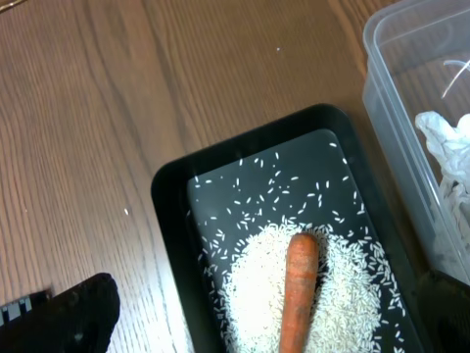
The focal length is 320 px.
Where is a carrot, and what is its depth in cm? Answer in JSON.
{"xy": [303, 255], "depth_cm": 26.6}
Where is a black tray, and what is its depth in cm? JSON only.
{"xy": [298, 136], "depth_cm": 31.0}
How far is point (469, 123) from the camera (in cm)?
27.3
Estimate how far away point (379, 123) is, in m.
0.275
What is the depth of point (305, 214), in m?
0.299
